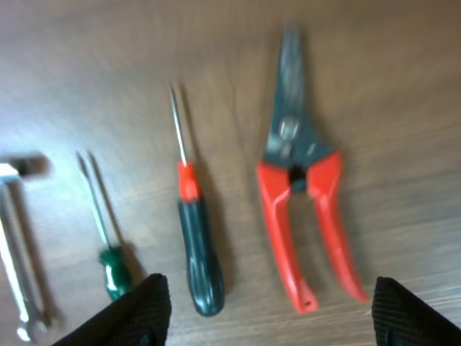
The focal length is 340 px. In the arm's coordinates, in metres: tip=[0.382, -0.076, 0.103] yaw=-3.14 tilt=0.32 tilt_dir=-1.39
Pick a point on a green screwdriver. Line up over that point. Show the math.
Green screwdriver: at (110, 257)
Going straight down, the gripper lands at: (282, 204)
Gap right in the picture ≈ -0.113 m
Gap up in the picture ≈ -0.039 m
Picture right, in the arm's axes = (cos(yaw), sin(yaw)) = (cos(-3.14), sin(-3.14)) = (-1.000, -0.002)
Picture up, in the arm's axes = (-sin(yaw), cos(yaw)) = (0.002, -1.000)
Move = gap right × picture right + gap up × picture up = -0.113 × (-1.000, -0.002) + (-0.039) × (0.002, -1.000) = (0.113, 0.039) m
New position = tip + move = (0.382, -0.076) + (0.113, 0.039) = (0.495, -0.037) m
Distance to move = √(0.113² + 0.039²) = 0.120 m
Lined up already (within 0.02 m)? 0.120 ≥ 0.02, so no
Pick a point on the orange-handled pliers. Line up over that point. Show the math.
Orange-handled pliers: at (300, 165)
Going straight down, the gripper lands at: (282, 204)
Gap right in the picture ≈ 0.010 m
Gap up in the picture ≈ 0.023 m
Picture right, in the arm's axes = (cos(yaw), sin(yaw)) = (cos(-3.14), sin(-3.14)) = (-1.000, -0.002)
Picture up, in the arm's axes = (-sin(yaw), cos(yaw)) = (0.002, -1.000)
Move = gap right × picture right + gap up × picture up = 0.010 × (-1.000, -0.002) + 0.023 × (0.002, -1.000) = (-0.010, -0.023) m
New position = tip + move = (0.382, -0.076) + (-0.010, -0.023) = (0.372, -0.099) m
Distance to move = √((-0.010)² + (-0.023)²) = 0.025 m
Lined up already (within 0.02 m)? 0.025 ≥ 0.02, so no
